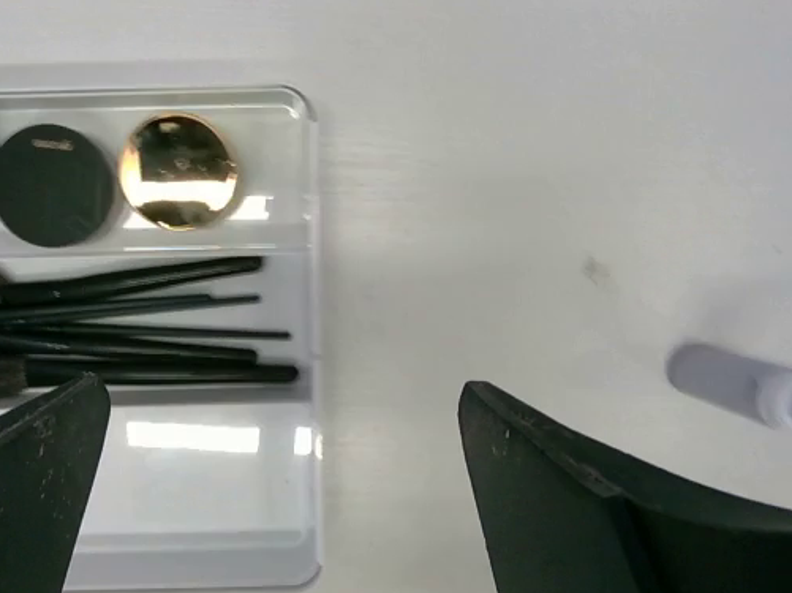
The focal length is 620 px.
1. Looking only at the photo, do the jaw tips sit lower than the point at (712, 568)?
No.
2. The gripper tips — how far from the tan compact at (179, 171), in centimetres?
17.9 centimetres.
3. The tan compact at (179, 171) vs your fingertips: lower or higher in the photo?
Higher.
